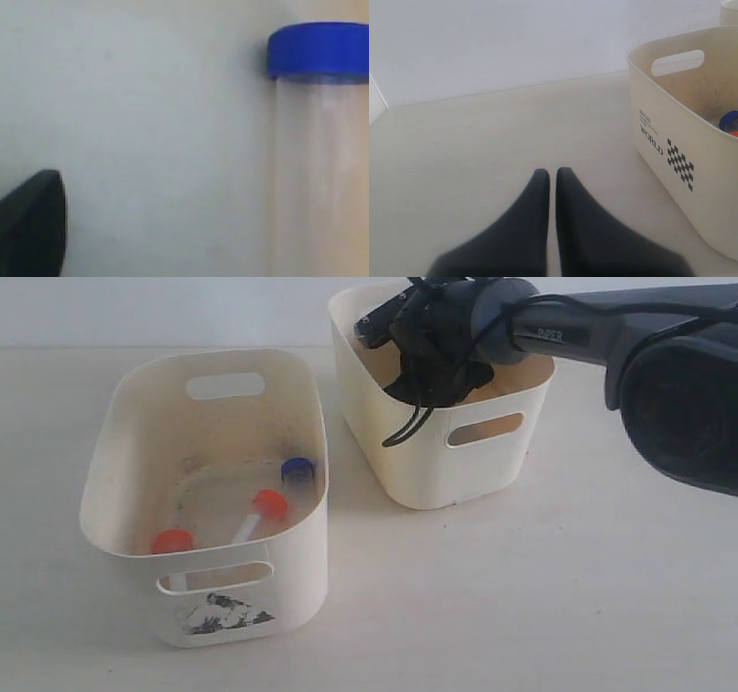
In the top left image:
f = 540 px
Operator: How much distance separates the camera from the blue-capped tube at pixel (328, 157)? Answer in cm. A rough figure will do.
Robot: 15 cm
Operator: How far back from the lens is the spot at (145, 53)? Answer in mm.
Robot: 137 mm
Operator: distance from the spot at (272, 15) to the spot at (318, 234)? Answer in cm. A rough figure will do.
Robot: 6 cm
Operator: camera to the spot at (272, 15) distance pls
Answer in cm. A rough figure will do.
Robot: 15 cm
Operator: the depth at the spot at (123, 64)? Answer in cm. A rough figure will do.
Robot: 13 cm
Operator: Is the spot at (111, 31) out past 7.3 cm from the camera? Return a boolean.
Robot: True
